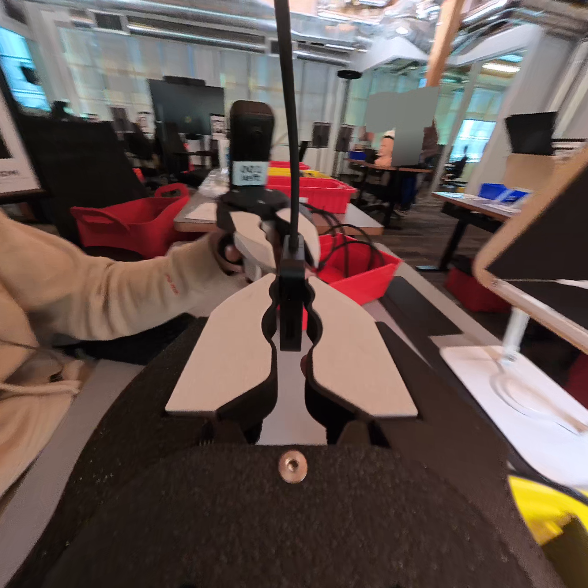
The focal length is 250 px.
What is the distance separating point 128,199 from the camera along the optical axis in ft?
3.63

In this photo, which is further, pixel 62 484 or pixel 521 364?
pixel 521 364

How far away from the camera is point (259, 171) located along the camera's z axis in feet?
0.92

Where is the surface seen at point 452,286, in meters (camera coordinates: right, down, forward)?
(1.365, -0.067, 2.124)

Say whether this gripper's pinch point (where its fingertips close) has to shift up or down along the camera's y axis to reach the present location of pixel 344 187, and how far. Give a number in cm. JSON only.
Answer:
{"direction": "up", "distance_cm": 46.2}

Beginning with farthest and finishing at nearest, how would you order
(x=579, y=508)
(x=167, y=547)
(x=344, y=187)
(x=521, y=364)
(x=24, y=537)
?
(x=344, y=187), (x=521, y=364), (x=24, y=537), (x=579, y=508), (x=167, y=547)

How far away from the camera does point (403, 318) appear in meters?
0.56

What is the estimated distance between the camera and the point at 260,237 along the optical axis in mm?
211

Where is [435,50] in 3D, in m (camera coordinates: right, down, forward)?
(2.018, -3.475, 3.514)

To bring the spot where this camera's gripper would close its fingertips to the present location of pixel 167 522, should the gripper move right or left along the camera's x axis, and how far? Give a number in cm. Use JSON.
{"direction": "left", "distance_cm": 2.1}

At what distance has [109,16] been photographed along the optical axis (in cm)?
438.8

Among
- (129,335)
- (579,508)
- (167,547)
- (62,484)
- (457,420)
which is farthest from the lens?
(129,335)

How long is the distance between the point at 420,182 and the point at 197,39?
523.1 centimetres

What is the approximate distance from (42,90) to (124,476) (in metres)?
7.46

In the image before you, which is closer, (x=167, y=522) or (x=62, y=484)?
(x=167, y=522)

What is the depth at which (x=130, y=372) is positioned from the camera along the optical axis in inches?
15.11

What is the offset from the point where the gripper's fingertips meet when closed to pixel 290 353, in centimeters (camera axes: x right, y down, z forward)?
(-0.5, 11.5, 29.9)

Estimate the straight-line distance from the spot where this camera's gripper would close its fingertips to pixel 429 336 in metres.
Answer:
0.47

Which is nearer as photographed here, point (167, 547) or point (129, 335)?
point (167, 547)

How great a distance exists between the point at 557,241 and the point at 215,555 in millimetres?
493

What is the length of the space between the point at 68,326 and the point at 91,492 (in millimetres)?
442

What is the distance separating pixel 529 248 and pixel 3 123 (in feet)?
3.37

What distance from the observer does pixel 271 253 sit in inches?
7.76

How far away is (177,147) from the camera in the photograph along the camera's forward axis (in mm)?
2942

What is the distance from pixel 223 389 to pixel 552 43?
6.04m

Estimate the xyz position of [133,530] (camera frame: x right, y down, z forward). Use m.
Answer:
(-0.027, 0.039, 0.041)

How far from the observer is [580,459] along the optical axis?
0.32 metres
